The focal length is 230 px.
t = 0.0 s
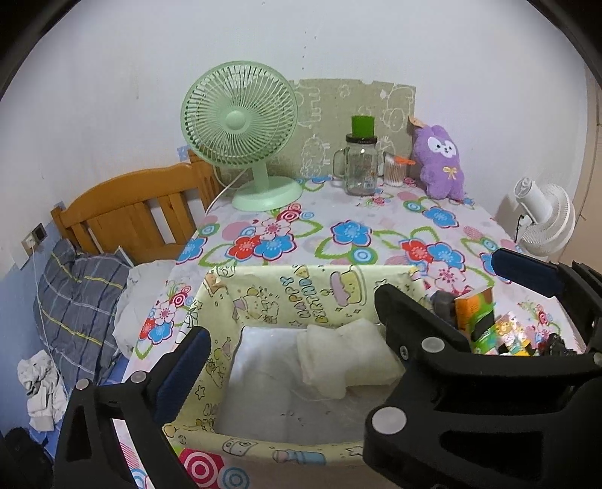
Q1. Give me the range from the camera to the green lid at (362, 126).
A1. 16.6 in

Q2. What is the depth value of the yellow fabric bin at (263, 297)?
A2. 8.8 in

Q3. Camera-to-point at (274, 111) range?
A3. 13.2 in

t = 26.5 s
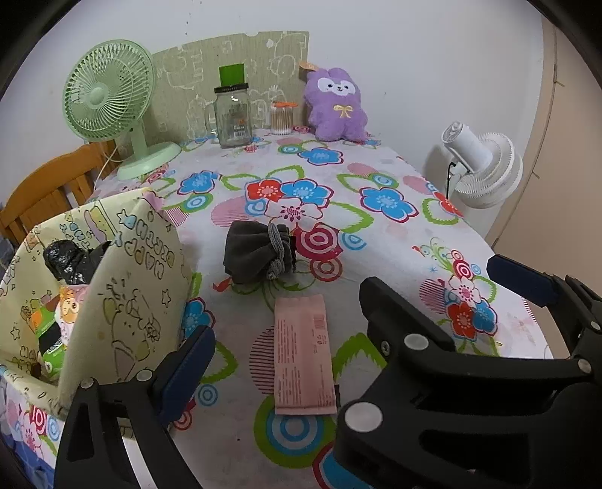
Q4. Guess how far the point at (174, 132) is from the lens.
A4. 19.1 in

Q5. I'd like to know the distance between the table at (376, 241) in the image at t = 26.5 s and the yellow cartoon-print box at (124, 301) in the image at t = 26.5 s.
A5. 9.0 in

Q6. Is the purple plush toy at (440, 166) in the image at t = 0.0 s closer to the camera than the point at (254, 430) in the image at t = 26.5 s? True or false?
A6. False

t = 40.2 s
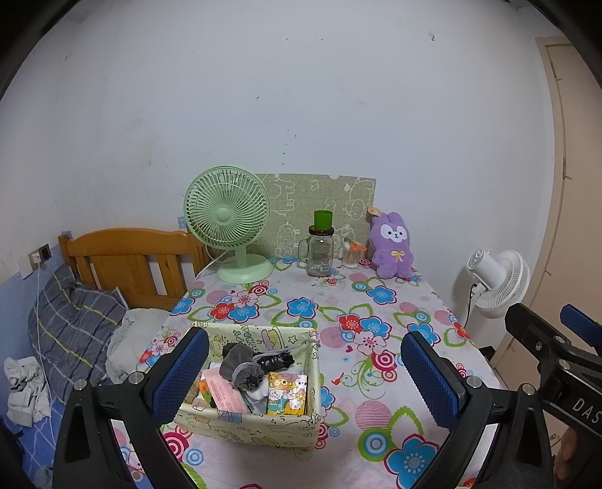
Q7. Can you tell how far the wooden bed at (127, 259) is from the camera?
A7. 30.1 in

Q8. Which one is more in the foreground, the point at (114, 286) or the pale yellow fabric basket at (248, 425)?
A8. The pale yellow fabric basket at (248, 425)

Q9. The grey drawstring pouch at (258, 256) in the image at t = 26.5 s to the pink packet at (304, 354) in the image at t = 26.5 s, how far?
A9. 3.2 in

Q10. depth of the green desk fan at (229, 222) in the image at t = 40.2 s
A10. 20.4 in

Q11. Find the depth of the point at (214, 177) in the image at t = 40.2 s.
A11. 18.8 in

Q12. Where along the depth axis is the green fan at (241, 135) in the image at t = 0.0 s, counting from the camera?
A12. 13.8 in

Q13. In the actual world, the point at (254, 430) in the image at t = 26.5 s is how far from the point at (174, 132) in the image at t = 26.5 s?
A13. 26.4 in

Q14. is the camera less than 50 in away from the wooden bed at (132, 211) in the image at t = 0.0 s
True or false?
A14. True

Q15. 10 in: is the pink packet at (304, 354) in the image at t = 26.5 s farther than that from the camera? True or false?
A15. False

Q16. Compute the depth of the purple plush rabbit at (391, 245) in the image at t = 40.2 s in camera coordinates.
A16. 26.3 in

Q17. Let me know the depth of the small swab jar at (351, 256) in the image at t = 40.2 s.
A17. 28.6 in

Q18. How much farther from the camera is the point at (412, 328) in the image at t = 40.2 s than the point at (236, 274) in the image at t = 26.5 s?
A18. 11.6 in

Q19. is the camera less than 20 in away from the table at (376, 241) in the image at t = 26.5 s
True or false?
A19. True

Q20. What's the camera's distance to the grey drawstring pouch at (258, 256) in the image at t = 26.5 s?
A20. 6.9 in

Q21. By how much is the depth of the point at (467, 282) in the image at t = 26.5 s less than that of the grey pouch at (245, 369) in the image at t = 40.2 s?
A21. 2.3 in

